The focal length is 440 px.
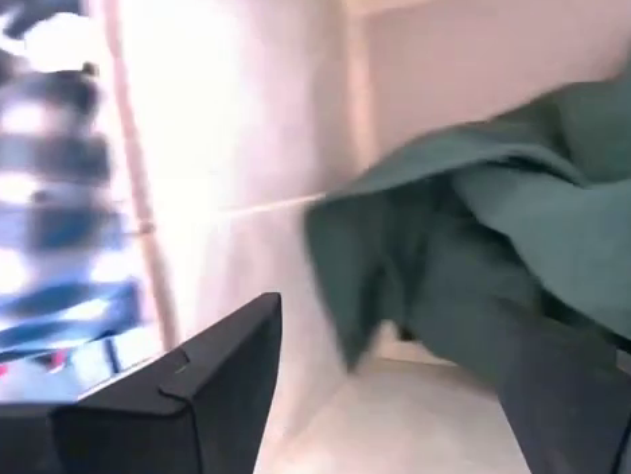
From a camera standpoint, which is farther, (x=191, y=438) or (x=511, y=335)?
(x=511, y=335)

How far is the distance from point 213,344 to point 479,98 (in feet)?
0.879

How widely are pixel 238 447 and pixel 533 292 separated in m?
0.224

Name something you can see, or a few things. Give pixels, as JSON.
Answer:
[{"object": "green cloth", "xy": [549, 198]}]

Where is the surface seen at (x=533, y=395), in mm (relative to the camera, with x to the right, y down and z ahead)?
(42, 30, 79)

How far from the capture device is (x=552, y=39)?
255mm

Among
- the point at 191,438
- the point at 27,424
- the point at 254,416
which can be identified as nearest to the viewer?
the point at 27,424

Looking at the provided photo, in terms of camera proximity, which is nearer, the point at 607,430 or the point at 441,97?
the point at 607,430

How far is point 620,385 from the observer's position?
0.057 metres

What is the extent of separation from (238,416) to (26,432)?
0.043 metres

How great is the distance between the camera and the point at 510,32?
0.268 m

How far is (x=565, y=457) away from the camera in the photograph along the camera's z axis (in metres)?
0.070

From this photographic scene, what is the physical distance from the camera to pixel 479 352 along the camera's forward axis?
0.898ft

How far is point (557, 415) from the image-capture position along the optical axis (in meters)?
0.072

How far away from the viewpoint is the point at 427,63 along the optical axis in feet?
0.971

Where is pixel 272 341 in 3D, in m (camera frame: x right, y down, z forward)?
(-0.009, 0.022, 0.092)

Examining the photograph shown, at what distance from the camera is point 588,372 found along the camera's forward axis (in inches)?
2.48

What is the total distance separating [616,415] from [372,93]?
0.958ft
